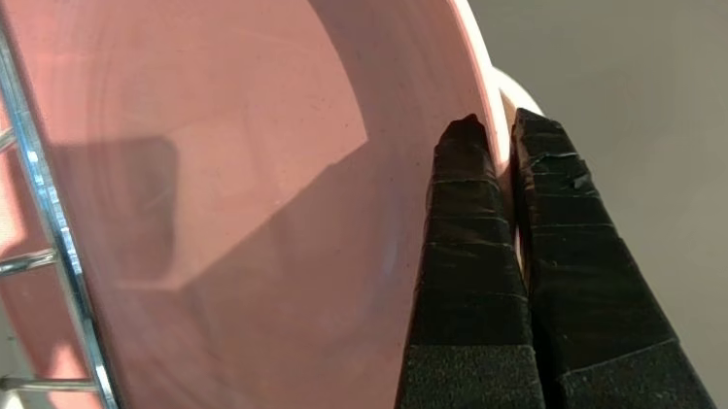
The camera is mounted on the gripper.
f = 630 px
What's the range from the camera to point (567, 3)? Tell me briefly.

The range from the camera to point (567, 3) is 0.342 metres.

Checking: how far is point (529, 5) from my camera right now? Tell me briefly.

Point (529, 5) appears at a camera distance of 0.360 metres.

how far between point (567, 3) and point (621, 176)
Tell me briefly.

The estimated distance from point (621, 176) to point (567, 3) is 0.104 metres.

